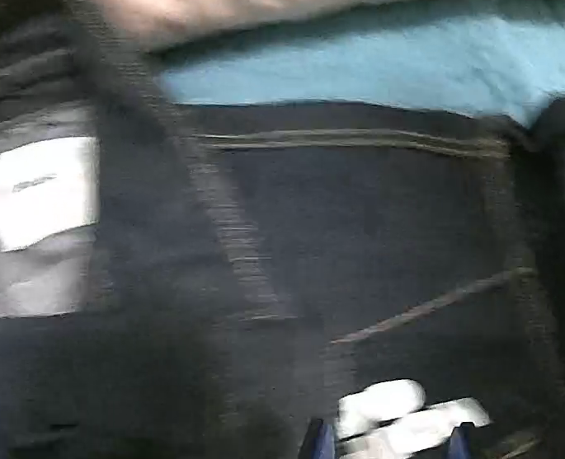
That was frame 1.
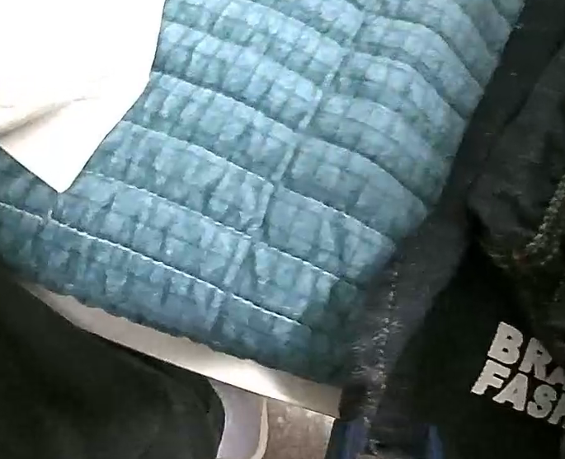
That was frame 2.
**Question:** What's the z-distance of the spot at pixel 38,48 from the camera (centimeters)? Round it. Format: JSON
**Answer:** {"answer_cm": 15}

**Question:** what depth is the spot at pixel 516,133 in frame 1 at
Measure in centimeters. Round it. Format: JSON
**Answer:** {"answer_cm": 22}

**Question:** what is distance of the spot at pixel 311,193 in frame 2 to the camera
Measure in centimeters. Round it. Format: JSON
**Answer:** {"answer_cm": 17}

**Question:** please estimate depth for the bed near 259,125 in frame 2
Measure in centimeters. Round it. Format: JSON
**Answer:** {"answer_cm": 17}

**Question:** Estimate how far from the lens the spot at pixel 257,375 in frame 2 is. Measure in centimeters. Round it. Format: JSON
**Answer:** {"answer_cm": 17}

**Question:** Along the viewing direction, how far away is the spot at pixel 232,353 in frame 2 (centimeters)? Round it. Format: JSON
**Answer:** {"answer_cm": 17}

